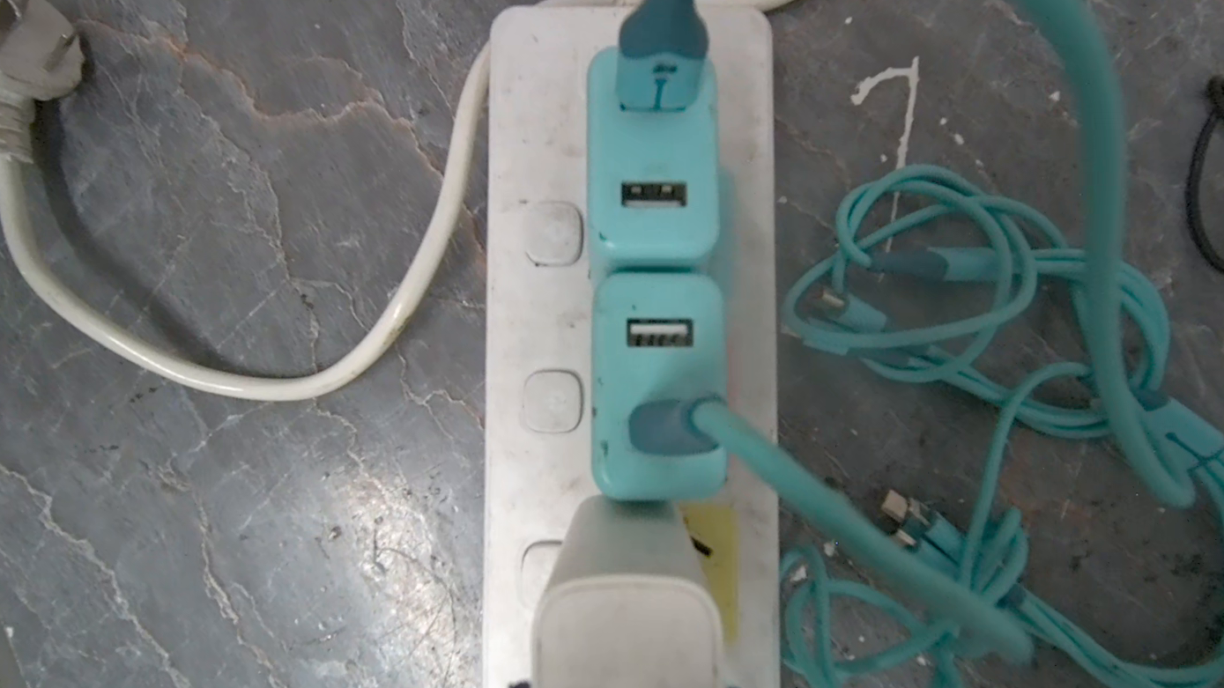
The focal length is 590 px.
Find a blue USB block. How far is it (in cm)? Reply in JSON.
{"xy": [662, 351], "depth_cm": 11.0}
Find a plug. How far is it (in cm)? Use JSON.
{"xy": [15, 55], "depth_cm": 17.4}
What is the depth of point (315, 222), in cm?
18.9
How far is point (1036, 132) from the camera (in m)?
0.191
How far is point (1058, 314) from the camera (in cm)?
18.8
